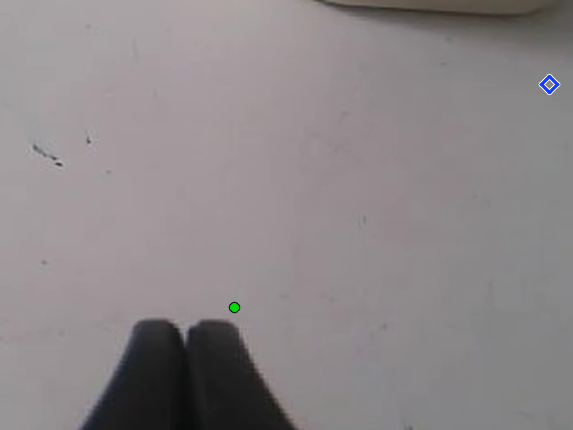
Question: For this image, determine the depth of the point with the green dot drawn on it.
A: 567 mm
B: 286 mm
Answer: B

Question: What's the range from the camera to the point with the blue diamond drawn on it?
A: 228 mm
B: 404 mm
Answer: B

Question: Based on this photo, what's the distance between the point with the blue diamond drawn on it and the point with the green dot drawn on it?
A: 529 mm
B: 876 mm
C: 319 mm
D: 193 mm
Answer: D

